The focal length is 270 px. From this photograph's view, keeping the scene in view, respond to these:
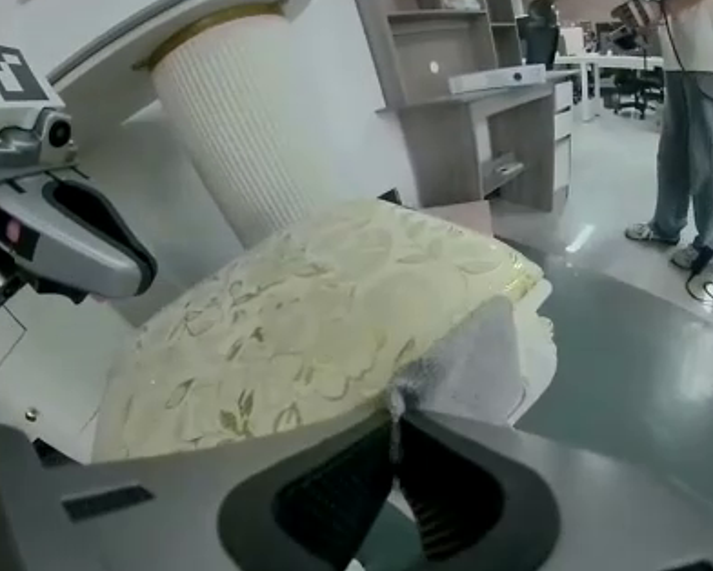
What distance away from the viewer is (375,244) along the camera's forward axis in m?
0.194

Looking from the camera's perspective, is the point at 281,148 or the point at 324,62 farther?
the point at 324,62

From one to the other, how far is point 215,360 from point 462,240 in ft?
0.574

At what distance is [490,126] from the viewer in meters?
1.255

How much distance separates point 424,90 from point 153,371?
134.2 cm

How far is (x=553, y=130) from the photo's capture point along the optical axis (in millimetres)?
976

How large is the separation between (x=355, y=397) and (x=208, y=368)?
0.098m

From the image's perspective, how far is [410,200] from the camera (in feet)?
4.058

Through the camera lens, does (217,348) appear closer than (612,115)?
Yes

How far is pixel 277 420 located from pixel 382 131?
3.798ft

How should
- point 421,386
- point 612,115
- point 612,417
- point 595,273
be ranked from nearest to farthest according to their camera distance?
1. point 421,386
2. point 612,417
3. point 595,273
4. point 612,115

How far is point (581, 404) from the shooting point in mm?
369

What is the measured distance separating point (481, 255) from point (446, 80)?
1.351 m

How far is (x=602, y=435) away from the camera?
316 millimetres

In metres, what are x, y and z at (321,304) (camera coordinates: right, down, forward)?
(-0.022, 0.012, 0.166)

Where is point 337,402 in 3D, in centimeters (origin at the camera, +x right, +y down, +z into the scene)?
(-0.9, 5.3, 12.0)

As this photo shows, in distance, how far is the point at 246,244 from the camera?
0.580 meters

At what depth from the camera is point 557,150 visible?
105.8cm

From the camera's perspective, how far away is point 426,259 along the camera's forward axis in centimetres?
16.3

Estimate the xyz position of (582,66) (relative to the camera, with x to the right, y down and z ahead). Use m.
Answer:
(2.382, -2.391, 1.829)

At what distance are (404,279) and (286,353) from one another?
0.078 metres

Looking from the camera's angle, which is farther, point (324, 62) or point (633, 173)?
point (633, 173)

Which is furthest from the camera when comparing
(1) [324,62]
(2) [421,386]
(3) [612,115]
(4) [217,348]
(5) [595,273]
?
(3) [612,115]
